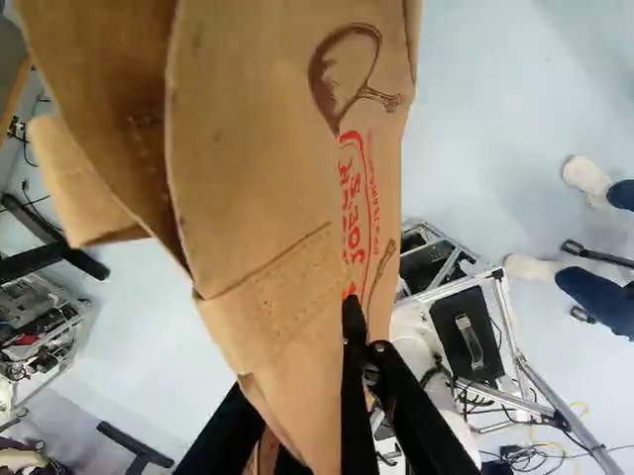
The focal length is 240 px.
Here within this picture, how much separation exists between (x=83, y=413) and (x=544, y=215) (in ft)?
9.924

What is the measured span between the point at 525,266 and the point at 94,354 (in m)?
2.421

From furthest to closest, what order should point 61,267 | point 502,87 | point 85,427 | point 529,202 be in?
1. point 85,427
2. point 61,267
3. point 529,202
4. point 502,87

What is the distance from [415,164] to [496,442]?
6.533 ft

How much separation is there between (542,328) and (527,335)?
0.088m

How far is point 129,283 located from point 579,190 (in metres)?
2.192

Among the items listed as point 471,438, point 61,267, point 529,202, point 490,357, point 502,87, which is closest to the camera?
point 471,438

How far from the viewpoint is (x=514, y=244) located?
42.78 inches

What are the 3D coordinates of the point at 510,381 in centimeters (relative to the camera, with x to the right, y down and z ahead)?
(54.2, 39.7, 68.0)

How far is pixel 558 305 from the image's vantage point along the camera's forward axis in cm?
121.8

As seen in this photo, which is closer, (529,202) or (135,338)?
(529,202)

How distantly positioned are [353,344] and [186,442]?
7.385 ft

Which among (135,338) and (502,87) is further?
(135,338)

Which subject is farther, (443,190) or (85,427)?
(85,427)

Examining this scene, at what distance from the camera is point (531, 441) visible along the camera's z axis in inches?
62.45

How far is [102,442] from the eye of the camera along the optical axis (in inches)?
66.01

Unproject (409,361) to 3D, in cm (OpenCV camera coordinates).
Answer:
(17.6, 24.3, 49.5)

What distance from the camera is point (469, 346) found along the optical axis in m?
0.613

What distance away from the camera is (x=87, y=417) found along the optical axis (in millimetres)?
1590

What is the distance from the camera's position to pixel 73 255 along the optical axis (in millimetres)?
1130

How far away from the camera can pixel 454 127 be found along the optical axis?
93.7cm

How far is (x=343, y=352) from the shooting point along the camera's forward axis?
11.8cm

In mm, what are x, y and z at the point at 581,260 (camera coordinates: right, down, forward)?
(1227, 70, 1100)
